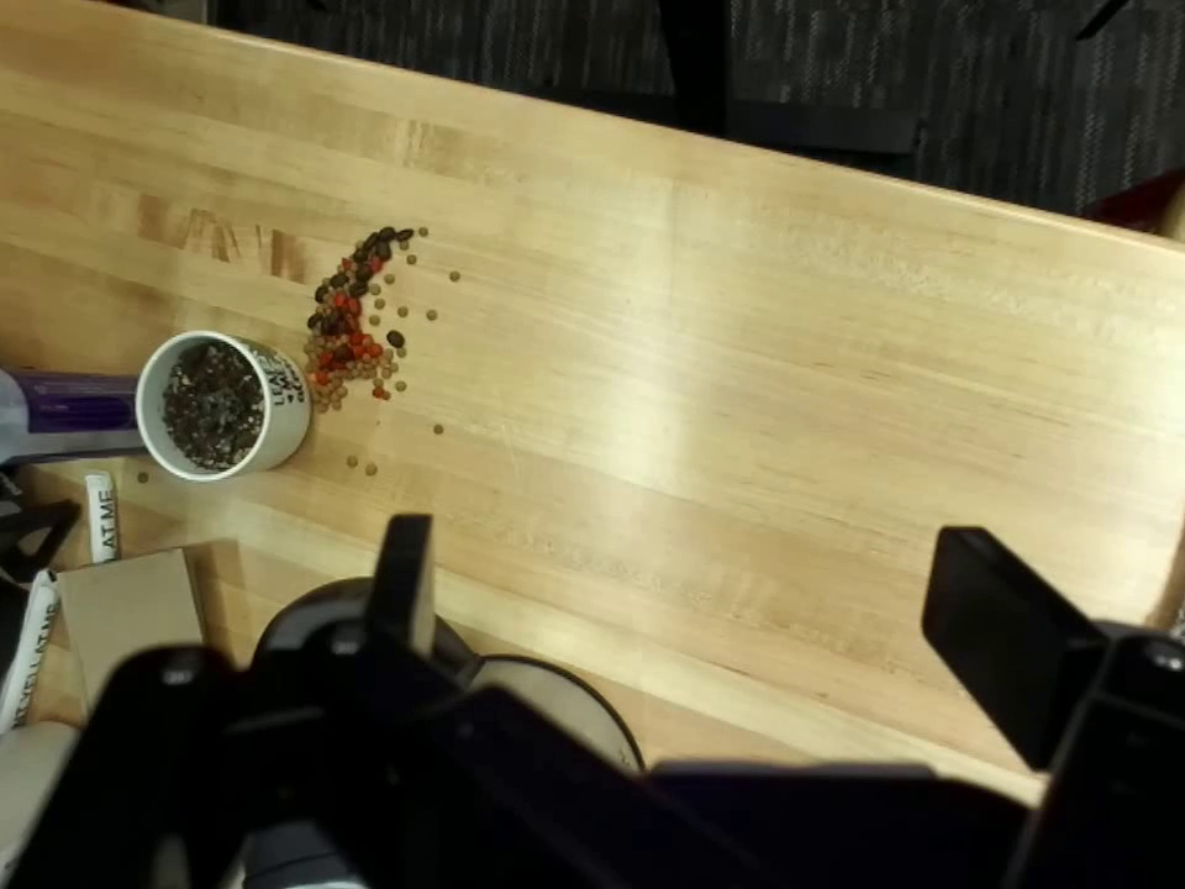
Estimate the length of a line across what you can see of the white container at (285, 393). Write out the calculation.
Actual size ≈ 9.3 cm
Edges: (136, 406), (310, 406)
Size in the image = 310 − 136 = 174 px
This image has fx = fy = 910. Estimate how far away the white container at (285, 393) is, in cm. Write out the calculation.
Depth = focal length × actual size / size in the image = 910 × 9.3 / 174 = 48.6 cm
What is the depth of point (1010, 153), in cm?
115.6
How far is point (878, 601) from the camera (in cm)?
46.0
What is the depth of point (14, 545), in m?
0.580
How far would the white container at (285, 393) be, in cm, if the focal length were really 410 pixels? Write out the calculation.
Depth = focal length × actual size / size in the image = 410 × 9.3 / 174 = 21.9 cm
